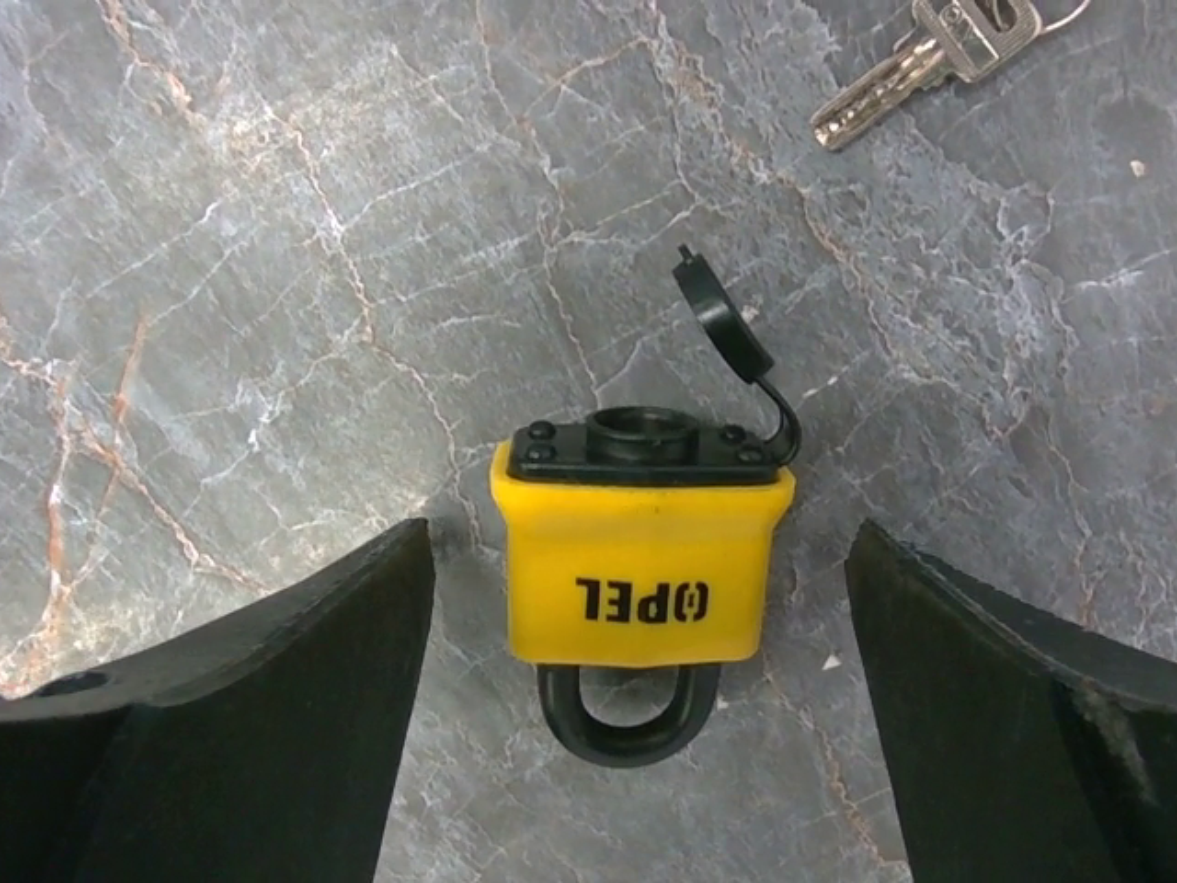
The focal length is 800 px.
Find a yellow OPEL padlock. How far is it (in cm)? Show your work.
Location: (640, 561)
Edges: (543, 419), (763, 620)
Apparent span = sqrt((763 - 543)^2 + (620 - 419)^2) = 298 px
Actual span ≈ 5.1 cm
Distance from the camera = focal length * actual span / apparent span = 800 * 5.1 / 298 = 13.7 cm
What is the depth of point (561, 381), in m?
0.150
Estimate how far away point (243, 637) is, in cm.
8.9
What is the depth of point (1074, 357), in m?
0.150
